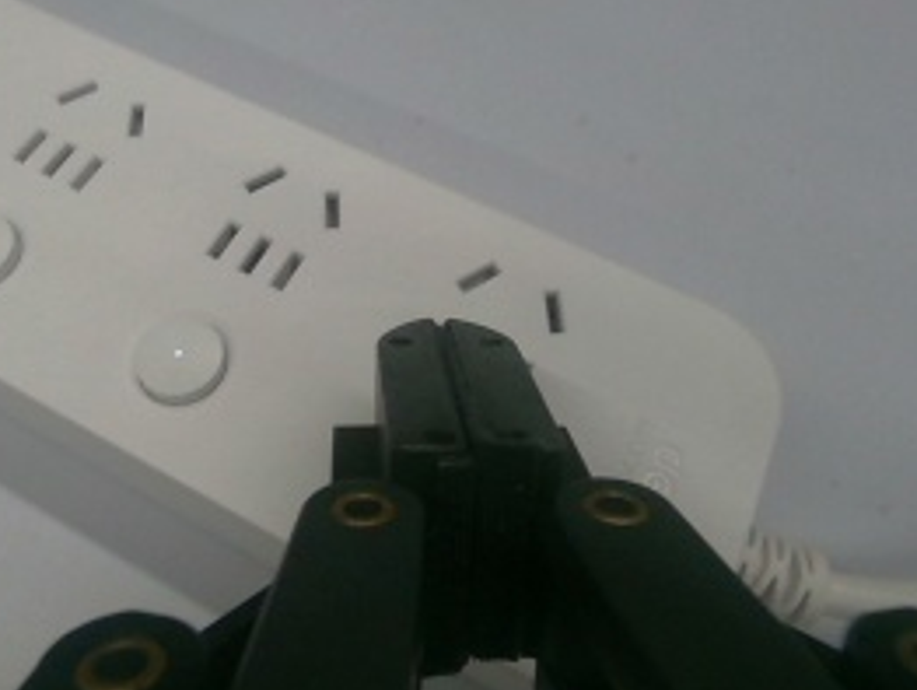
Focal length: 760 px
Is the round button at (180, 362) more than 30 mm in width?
Nope.

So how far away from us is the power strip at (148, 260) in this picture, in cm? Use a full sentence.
The power strip at (148, 260) sits 13.1 cm from the camera.

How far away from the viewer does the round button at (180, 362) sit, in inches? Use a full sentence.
The camera is separated from the round button at (180, 362) by 4.8 in.

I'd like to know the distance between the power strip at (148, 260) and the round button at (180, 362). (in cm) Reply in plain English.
Straight-line distance, the power strip at (148, 260) to the round button at (180, 362): 2.2 cm.

